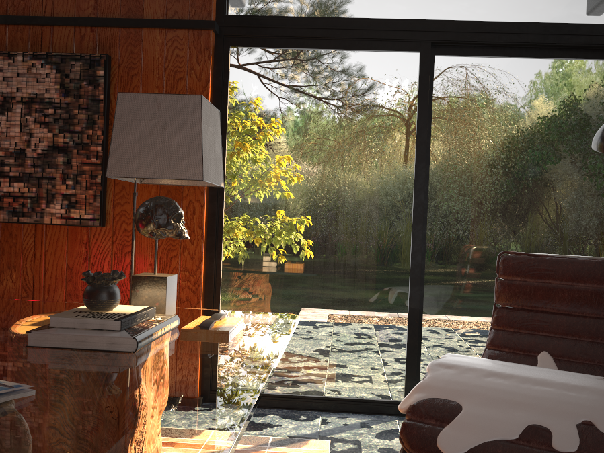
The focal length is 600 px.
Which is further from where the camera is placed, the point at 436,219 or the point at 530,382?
the point at 436,219

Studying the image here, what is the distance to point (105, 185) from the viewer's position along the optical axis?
10.0ft

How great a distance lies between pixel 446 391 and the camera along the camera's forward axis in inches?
69.8

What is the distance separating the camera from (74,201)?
9.95ft

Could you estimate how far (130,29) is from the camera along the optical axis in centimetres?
308

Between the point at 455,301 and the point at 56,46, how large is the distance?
8.01ft

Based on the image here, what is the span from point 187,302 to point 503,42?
2072 millimetres

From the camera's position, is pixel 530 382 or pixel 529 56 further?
pixel 529 56

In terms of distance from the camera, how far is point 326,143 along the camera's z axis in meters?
3.08

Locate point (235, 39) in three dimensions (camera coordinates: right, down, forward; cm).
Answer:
(-34, -97, 311)

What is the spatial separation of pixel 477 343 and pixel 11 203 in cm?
250

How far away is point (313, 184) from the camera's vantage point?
309 centimetres

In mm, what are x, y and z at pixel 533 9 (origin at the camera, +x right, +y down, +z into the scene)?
(1170, -1094, 2999)

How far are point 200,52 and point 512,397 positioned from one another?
2.24 meters

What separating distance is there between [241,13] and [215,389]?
2.40 m

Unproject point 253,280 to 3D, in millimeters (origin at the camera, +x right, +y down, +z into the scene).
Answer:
(-250, 283, 3114)

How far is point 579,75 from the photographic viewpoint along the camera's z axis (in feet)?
9.93

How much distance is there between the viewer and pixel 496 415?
165 cm

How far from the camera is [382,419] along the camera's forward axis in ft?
9.80

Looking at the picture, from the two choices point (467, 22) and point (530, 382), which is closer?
point (530, 382)

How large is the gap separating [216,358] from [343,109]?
6.28 feet
